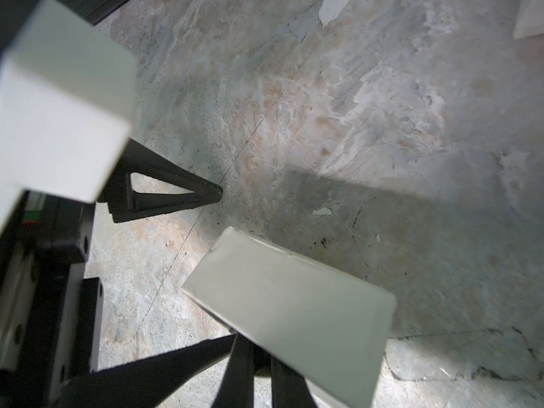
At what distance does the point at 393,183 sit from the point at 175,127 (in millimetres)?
179

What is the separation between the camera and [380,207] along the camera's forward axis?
123mm

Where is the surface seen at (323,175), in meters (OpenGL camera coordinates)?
(0.030, 0.016, -0.138)

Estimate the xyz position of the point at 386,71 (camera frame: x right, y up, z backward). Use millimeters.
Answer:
(60, 65, -124)

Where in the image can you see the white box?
(287, 318)

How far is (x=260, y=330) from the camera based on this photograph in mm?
82

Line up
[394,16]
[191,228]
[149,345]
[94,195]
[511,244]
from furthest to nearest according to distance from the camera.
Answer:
1. [149,345]
2. [191,228]
3. [394,16]
4. [511,244]
5. [94,195]

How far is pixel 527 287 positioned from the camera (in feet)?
0.320

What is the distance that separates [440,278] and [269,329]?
3.32 inches

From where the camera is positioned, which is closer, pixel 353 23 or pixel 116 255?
pixel 353 23

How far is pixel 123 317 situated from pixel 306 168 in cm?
23.8

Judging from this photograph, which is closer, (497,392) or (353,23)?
(497,392)

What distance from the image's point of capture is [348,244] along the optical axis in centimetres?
13.0

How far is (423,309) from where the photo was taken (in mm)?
113

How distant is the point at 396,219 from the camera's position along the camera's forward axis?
12.0 cm

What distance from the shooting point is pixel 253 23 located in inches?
6.54

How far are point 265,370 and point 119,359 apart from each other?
24.5cm

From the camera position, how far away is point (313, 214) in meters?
0.140
